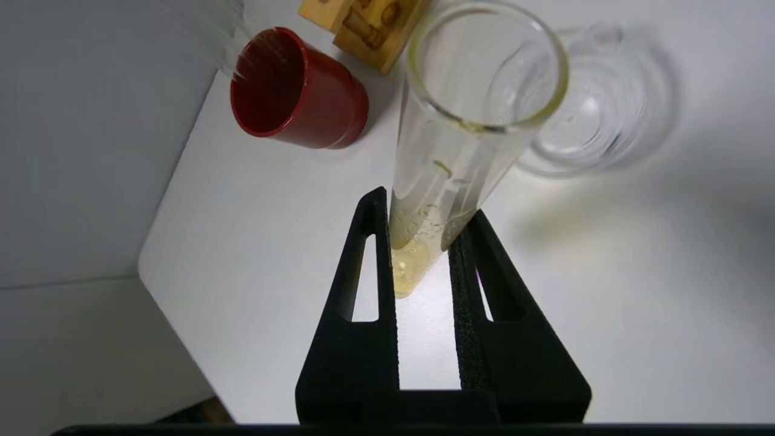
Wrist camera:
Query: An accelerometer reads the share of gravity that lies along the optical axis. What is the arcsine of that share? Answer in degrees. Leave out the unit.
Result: 60
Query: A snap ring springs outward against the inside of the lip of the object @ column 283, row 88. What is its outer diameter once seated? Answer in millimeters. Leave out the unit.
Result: 73
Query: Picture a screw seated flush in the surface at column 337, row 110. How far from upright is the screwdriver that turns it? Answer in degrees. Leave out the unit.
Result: 84
